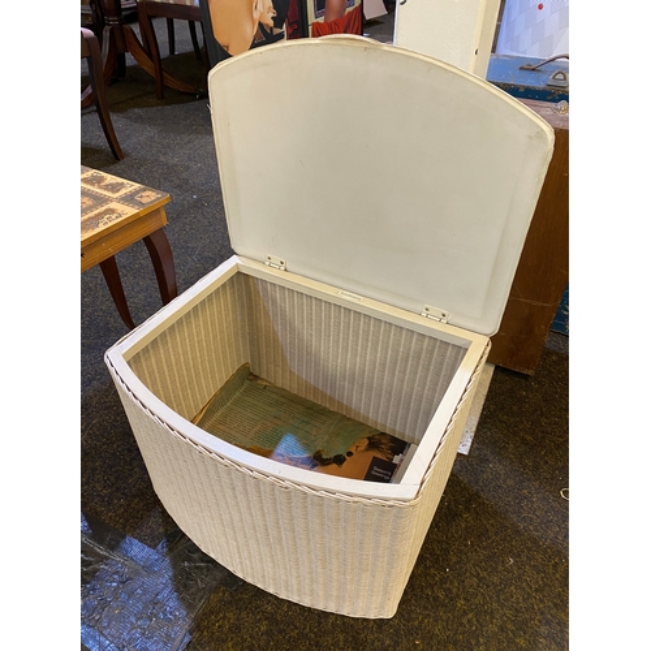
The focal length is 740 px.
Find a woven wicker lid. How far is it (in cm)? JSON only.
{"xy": [378, 172], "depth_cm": 99.9}
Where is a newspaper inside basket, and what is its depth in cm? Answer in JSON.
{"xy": [300, 431], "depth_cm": 125.2}
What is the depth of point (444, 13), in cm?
101.5
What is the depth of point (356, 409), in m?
1.27
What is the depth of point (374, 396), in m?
1.24
